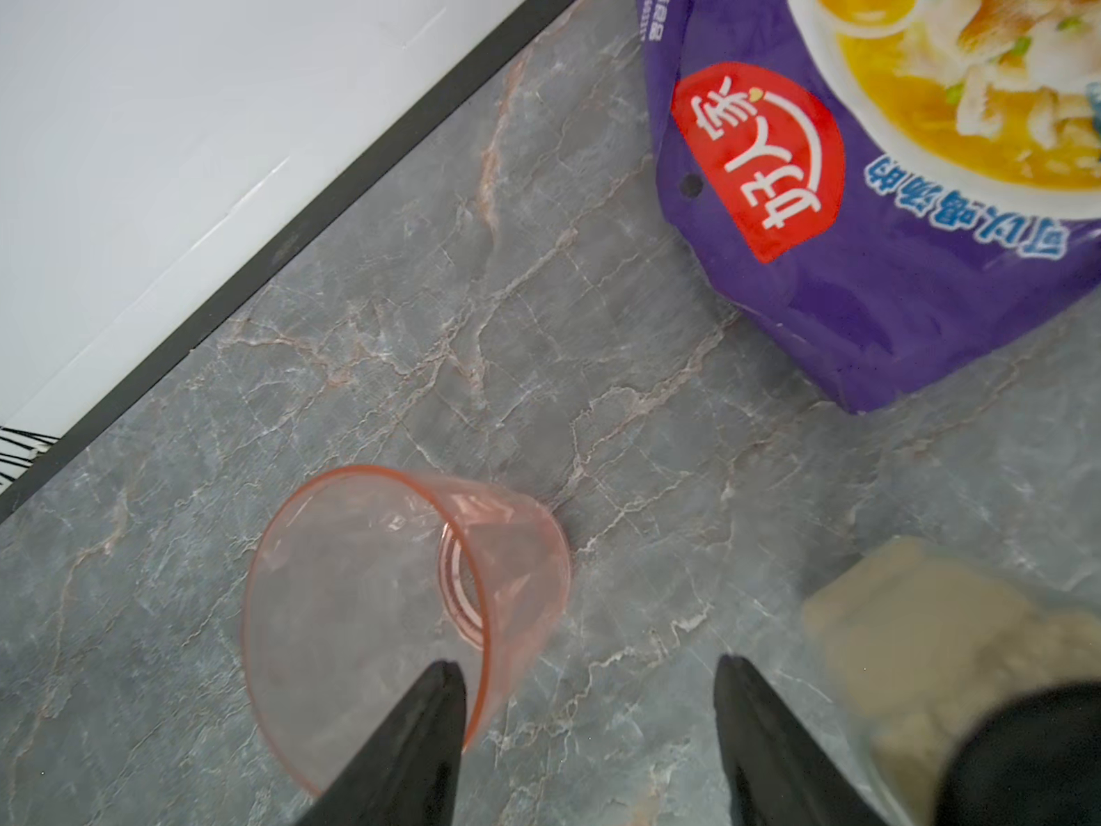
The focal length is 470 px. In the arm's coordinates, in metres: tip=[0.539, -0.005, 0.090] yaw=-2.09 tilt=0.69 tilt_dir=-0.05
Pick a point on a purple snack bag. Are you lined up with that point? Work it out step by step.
Purple snack bag: pixel (911, 217)
Going straight down, the gripper lands at: (656, 595)
Gap right in the picture ≈ 0.082 m
Gap up in the picture ≈ 0.110 m
Picture right, in the arm's axes = (cos(yaw), sin(yaw)) = (cos(-2.09), sin(-2.09)) = (-0.496, -0.868)
Picture up, in the arm's axes = (-sin(yaw), cos(yaw)) = (0.868, -0.496)
Move = gap right × picture right + gap up × picture up = 0.082 × (-0.496, -0.868) + 0.110 × (0.868, -0.496) = (0.055, -0.126) m
Goal = tip + move = (0.539, -0.005) + (0.055, -0.126) = (0.594, -0.131) m
Distance to move = √(0.055² + (-0.126)²) = 0.137 m
Lined up (within 0.02 m)? 0.137 ≥ 0.02, so no
